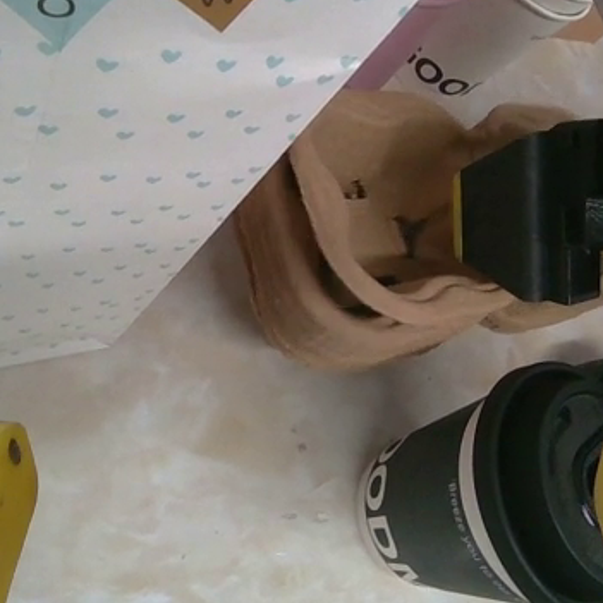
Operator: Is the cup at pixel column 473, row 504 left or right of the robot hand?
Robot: Right.
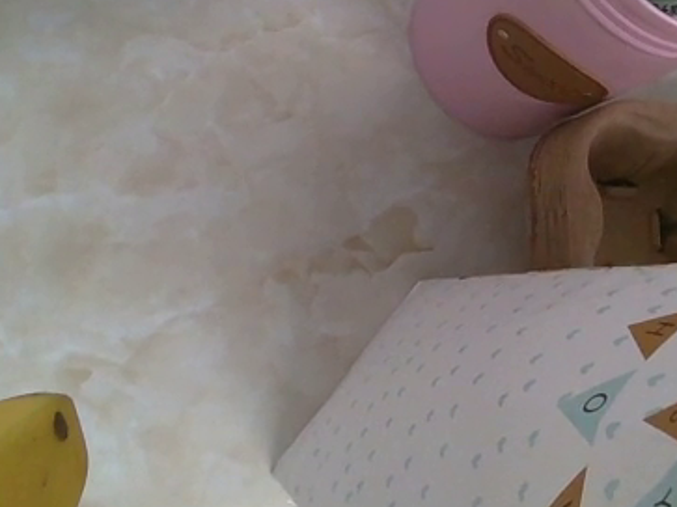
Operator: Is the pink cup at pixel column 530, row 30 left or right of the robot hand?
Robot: Right.
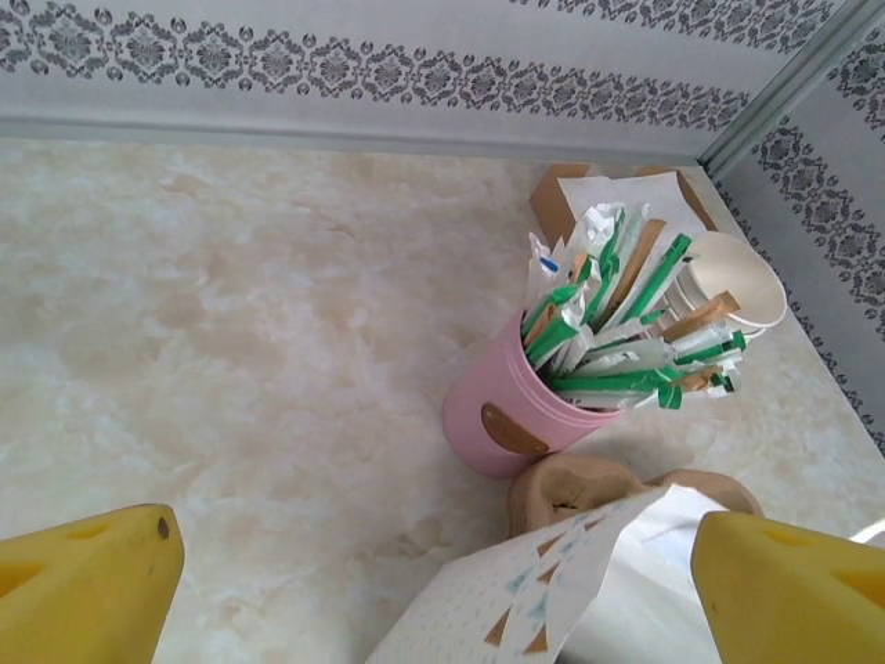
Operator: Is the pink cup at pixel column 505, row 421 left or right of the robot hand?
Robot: Right.
